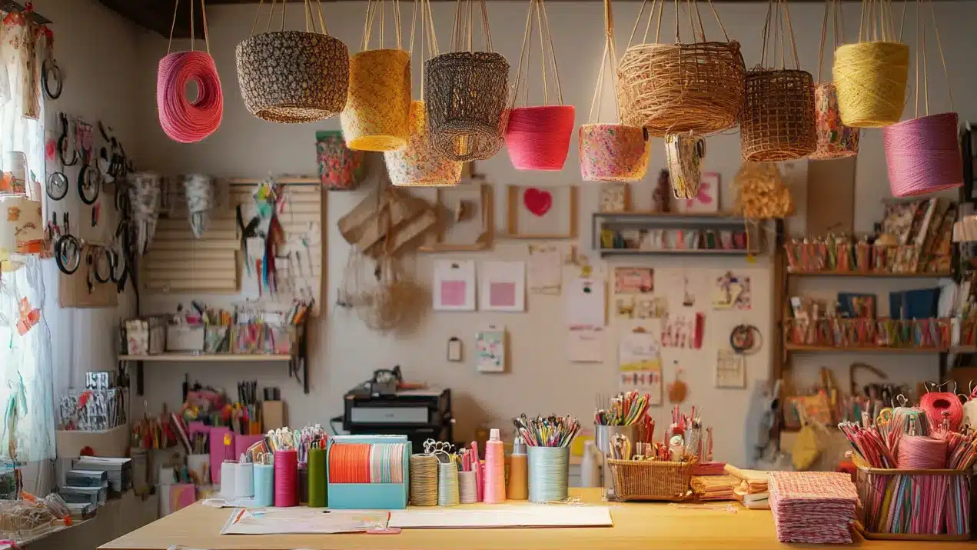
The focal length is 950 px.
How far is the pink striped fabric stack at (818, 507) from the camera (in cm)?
286.5
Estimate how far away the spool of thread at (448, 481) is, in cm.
331.6
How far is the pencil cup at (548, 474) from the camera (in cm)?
335.0
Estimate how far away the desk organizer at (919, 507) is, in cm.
295.3
